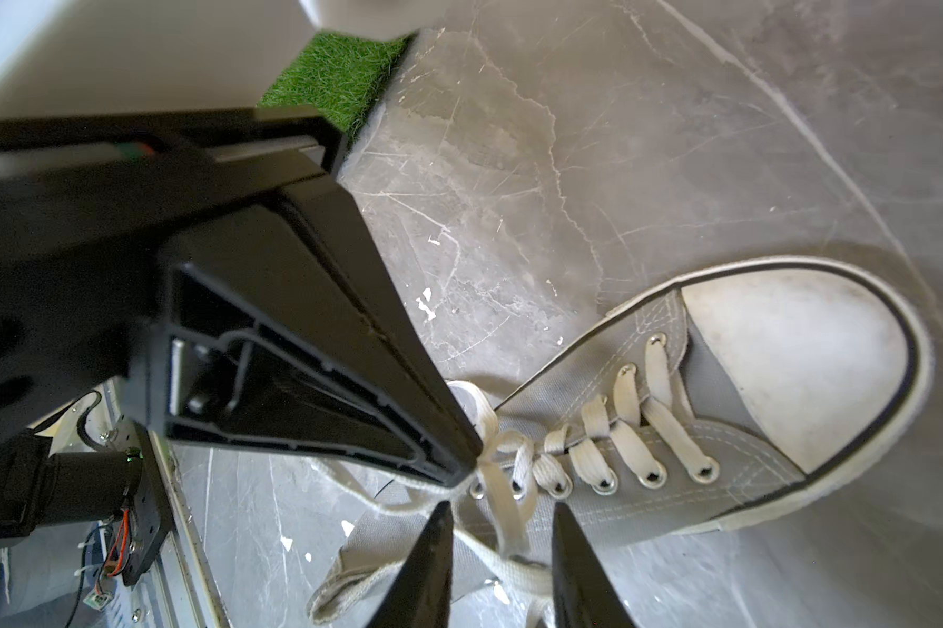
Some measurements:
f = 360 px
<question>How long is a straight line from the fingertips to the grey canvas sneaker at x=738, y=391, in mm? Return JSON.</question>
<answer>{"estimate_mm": 90}</answer>
